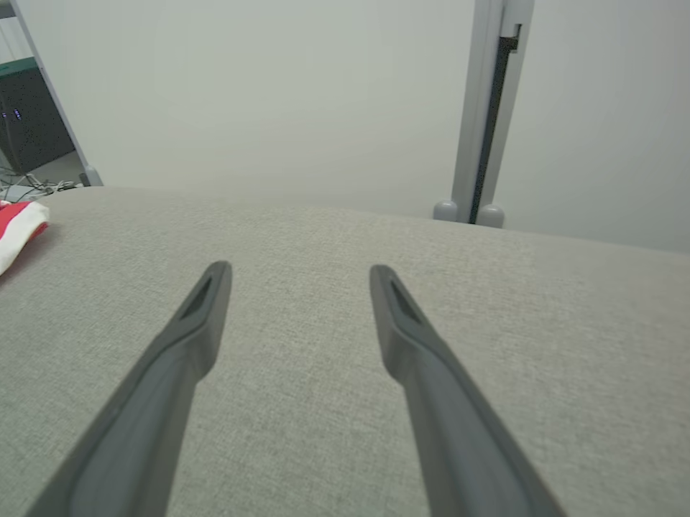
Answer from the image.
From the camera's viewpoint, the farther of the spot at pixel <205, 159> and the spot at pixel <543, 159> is the spot at pixel <205, 159>.
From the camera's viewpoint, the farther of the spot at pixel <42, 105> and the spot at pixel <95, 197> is the spot at pixel <42, 105>.
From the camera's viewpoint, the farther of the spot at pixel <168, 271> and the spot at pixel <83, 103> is the spot at pixel <83, 103>.
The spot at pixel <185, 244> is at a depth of 0.323 m.
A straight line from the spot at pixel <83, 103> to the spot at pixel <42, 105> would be 1.290 m long.
